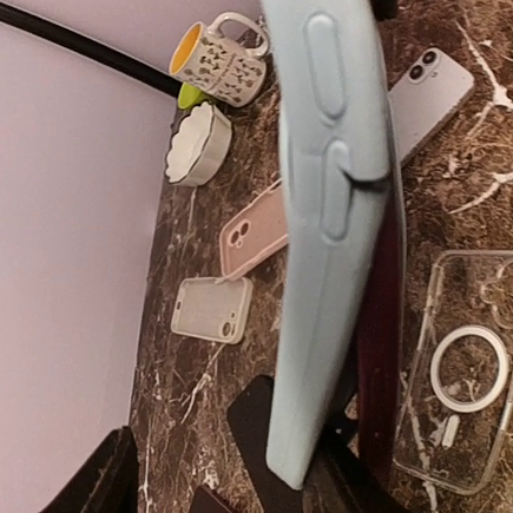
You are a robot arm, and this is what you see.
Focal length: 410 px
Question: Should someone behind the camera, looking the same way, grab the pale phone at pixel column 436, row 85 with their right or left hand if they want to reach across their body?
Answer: left

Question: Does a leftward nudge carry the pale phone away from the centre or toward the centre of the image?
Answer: toward the centre

